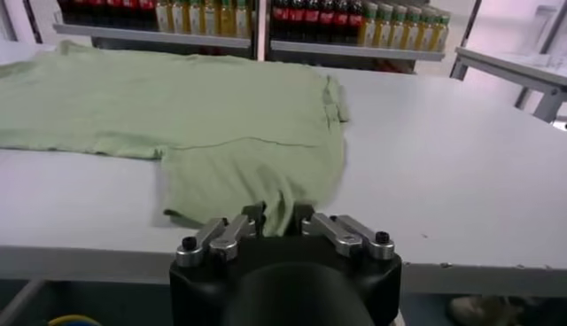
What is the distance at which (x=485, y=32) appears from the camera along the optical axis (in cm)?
199.1

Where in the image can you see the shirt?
[221, 106]

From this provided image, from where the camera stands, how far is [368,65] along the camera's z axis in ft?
4.812

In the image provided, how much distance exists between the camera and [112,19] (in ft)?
4.293
